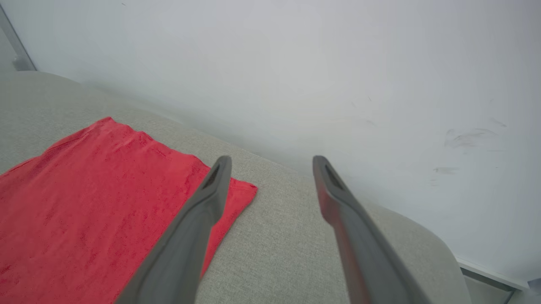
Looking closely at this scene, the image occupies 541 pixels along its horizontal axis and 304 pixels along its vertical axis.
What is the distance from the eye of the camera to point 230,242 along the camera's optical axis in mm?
275

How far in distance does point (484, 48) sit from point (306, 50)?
0.969ft

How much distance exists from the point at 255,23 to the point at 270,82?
0.122 metres

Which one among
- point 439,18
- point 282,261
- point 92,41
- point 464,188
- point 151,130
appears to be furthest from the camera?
point 92,41

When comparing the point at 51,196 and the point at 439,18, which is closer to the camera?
the point at 51,196

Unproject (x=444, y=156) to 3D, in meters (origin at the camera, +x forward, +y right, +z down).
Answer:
(0.443, 0.390, 0.015)

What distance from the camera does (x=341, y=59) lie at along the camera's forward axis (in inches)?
15.81

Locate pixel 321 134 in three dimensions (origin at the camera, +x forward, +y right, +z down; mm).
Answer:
(519, 133, -38)

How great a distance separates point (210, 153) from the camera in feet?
1.307

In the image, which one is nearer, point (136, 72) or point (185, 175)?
point (185, 175)

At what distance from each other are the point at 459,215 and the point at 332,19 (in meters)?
0.589

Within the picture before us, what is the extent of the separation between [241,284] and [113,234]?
0.565ft

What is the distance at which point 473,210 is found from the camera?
1.641 feet

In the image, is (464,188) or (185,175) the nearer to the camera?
(185,175)

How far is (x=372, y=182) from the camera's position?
0.556 m

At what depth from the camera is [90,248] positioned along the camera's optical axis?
23.7 centimetres

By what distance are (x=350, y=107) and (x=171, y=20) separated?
45.8cm

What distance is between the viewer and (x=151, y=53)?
1.801 ft

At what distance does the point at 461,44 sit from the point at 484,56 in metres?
0.043

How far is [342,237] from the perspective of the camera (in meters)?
0.073

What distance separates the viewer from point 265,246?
0.281 m

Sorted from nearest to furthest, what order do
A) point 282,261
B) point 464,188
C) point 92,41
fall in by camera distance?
point 282,261
point 464,188
point 92,41

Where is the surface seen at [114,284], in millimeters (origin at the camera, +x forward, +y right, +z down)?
(218, -170, 150)
